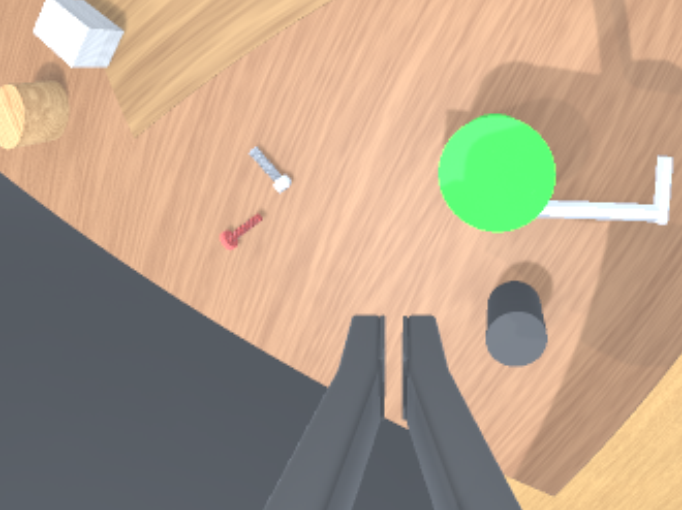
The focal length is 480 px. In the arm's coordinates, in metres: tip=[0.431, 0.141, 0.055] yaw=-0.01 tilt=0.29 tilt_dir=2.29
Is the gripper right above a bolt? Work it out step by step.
Bolt: pixel (271, 170)
Where the gripper would land: (439, 237)
Error right in the picture ≈ -0.091 m
Error up in the picture ≈ 0.034 m
Picture right, in the arm's axes = (cos(yaw), sin(yaw)) = (cos(-0.01), sin(-0.01)) = (1.000, -0.010)
Picture up, in the arm's axes = (-sin(yaw), cos(yaw)) = (0.010, 1.000)
Move = error right · picture right + error up · picture up = -0.091 · (1.000, -0.010) + 0.034 · (0.010, 1.000) = (-0.091, 0.035) m
New position = tip + move = (0.431, 0.141) + (-0.091, 0.035) = (0.340, 0.176) m
Length of the move = √((-0.091)² + 0.035²) = 0.097 m
Lined up (within 0.02 m)? 0.097 ≥ 0.02, so no
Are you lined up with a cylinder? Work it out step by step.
Cylinder: pixel (515, 325)
Where the gripper would land: (439, 237)
Error right in the picture ≈ 0.041 m
Error up in the picture ≈ -0.029 m
Picture right, in the arm's axes = (cos(yaw), sin(yaw)) = (cos(-0.01), sin(-0.01)) = (1.000, -0.010)
Picture up, in the arm's axes = (-sin(yaw), cos(yaw)) = (0.010, 1.000)
Move = error right · picture right + error up · picture up = 0.041 · (1.000, -0.010) + (-0.029) · (0.010, 1.000) = (0.041, -0.029) m
New position = tip + move = (0.431, 0.141) + (0.041, -0.029) = (0.472, 0.112) m
Length of the move = √(0.041² + (-0.029)²) = 0.050 m
Lined up (within 0.02 m)? 0.050 ≥ 0.02, so no
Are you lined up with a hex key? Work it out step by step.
Hex key: pixel (621, 209)
Where the gripper would land: (439, 237)
Error right in the picture ≈ 0.092 m
Error up in the picture ≈ 0.023 m
Picture right, in the arm's axes = (cos(yaw), sin(yaw)) = (cos(-0.01), sin(-0.01)) = (1.000, -0.010)
Picture up, in the arm's axes = (-sin(yaw), cos(yaw)) = (0.010, 1.000)
Move = error right · picture right + error up · picture up = 0.092 · (1.000, -0.010) + 0.023 · (0.010, 1.000) = (0.092, 0.022) m
New position = tip + move = (0.431, 0.141) + (0.092, 0.022) = (0.523, 0.163) m
Length of the move = √(0.092² + 0.022²) = 0.095 m
Lined up (within 0.02 m)? 0.095 ≥ 0.02, so no
